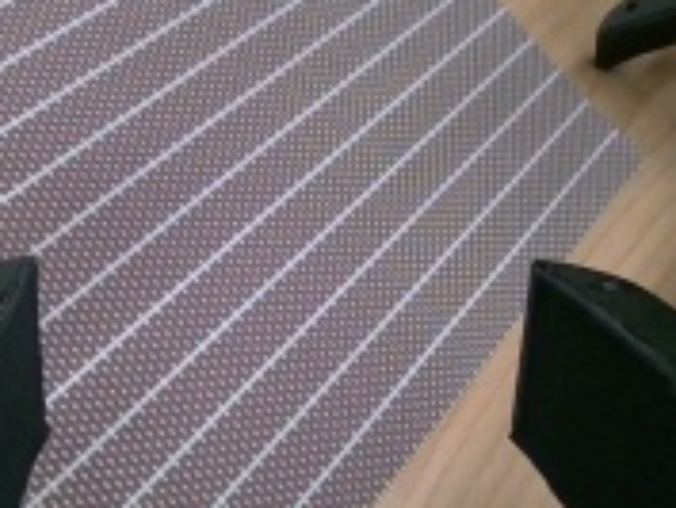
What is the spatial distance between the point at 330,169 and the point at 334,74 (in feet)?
0.095

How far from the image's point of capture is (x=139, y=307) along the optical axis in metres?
0.172

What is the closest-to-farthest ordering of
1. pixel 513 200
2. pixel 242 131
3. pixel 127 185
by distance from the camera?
pixel 127 185 < pixel 242 131 < pixel 513 200

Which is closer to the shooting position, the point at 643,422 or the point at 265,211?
the point at 643,422

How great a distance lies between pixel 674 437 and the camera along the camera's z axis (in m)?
0.078

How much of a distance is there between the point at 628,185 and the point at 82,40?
16.7 cm

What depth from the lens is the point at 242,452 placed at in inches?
6.78

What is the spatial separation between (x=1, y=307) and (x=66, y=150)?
10.0 centimetres

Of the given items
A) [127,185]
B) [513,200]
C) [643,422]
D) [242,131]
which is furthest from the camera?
[513,200]

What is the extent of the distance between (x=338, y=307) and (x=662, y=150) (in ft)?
0.451

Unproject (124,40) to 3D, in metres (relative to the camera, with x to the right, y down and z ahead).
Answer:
(-0.051, -0.051, 0.194)

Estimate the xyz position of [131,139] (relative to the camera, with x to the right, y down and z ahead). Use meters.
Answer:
(-0.047, -0.026, 0.186)

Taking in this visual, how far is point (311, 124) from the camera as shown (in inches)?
8.40

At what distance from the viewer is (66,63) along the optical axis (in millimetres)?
184

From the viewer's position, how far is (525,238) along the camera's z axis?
0.236 m

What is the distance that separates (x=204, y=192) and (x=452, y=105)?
85 mm

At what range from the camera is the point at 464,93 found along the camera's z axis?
245 millimetres

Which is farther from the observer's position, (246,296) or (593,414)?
(246,296)

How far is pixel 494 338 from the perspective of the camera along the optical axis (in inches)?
8.57

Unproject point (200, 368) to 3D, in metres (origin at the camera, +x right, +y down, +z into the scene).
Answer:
(-0.030, 0.024, 0.174)

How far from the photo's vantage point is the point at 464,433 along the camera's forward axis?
0.203 m

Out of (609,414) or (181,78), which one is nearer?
(609,414)

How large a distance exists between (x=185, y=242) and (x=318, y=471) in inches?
2.29
